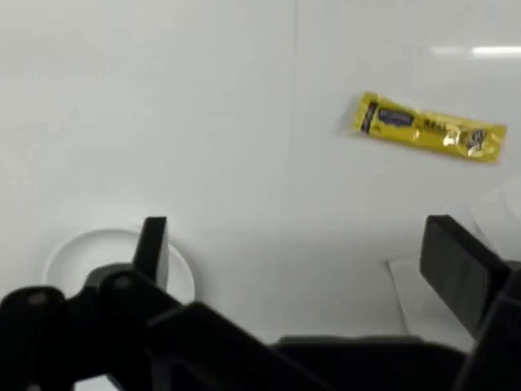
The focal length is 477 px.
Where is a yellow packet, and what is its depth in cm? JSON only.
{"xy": [429, 129], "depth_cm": 33.9}
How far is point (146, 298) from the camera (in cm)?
10.9
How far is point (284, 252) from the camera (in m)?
0.386
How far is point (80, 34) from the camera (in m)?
0.325
